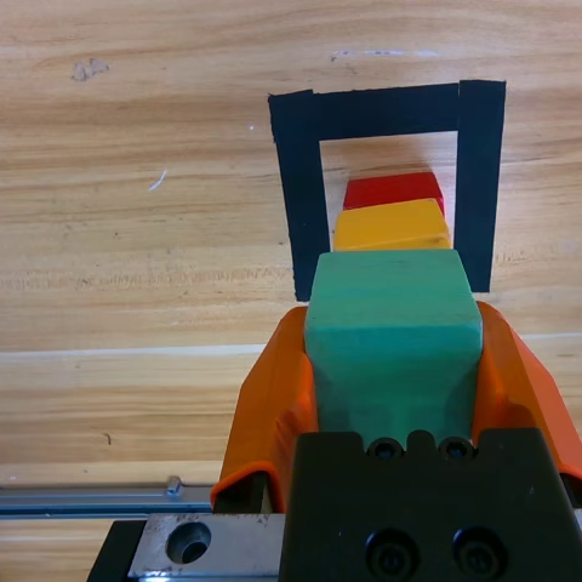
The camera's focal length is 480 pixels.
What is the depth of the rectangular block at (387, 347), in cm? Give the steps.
Physical size ≈ 4.0 cm
Edges: (307, 350), (481, 344)
Size in the image = √((481 - 307)² + (350 - 344)²) = 174 px
Distance = focal length · physical size / size in the image = 480 · 4.0 / 174 = 11.0 cm
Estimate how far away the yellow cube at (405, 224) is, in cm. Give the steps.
Physical size ≈ 3.9 cm
Edges: (337, 226), (446, 223)
Size in the image = √((446 - 337)² + (226 - 223)²) = 109 px
Distance = focal length · physical size / size in the image = 480 · 3.9 / 109 = 17.2 cm
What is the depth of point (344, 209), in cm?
19.0
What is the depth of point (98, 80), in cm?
20.6
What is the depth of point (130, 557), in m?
0.072
